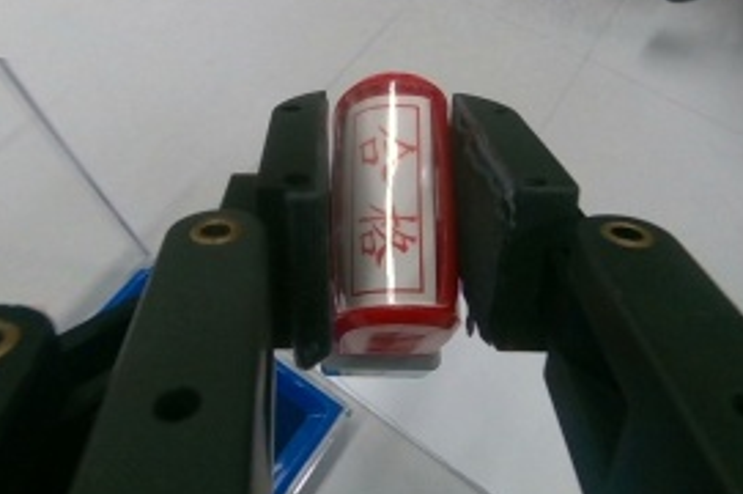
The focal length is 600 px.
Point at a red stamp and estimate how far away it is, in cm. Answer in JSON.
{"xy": [390, 212], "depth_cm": 10.2}
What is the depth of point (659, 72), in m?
0.294
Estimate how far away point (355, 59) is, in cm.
28.2
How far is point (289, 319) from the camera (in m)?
0.091
